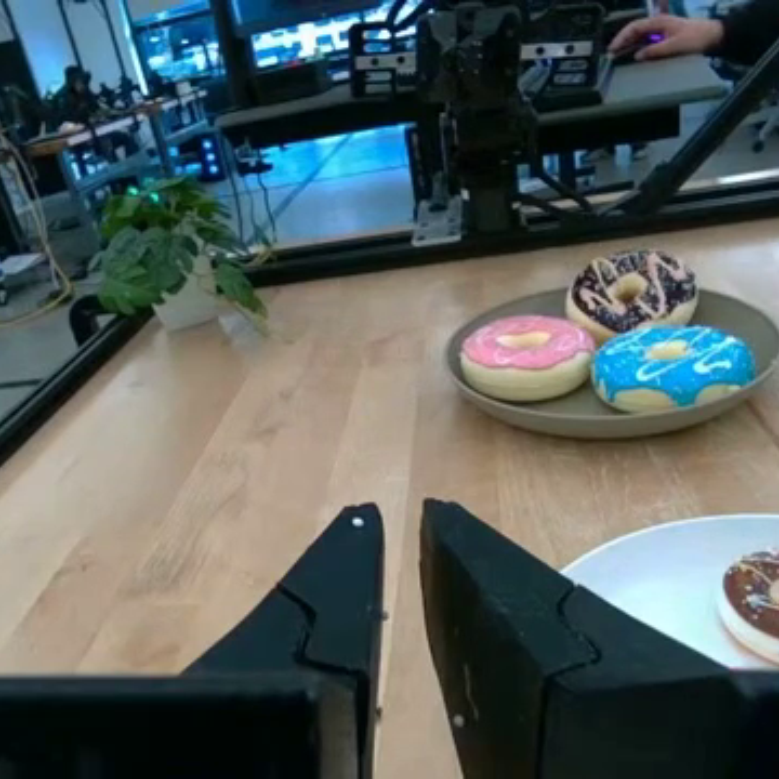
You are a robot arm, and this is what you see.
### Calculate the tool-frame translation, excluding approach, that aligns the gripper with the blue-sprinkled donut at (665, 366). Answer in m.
The alignment correction needed for the blue-sprinkled donut at (665, 366) in the end effector's frame is 0.174 meters right and 0.060 meters down.

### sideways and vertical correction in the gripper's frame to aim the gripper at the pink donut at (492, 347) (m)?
The in-plane displacement from the gripper axis to the pink donut at (492, 347) amounts to 0.094 meters right and 0.069 meters down.

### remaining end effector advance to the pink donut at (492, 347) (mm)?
Approx. 339 millimeters.

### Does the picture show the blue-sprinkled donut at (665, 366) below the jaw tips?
No.

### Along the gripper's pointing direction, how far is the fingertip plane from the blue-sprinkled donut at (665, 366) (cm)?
Still 27.0 centimeters.

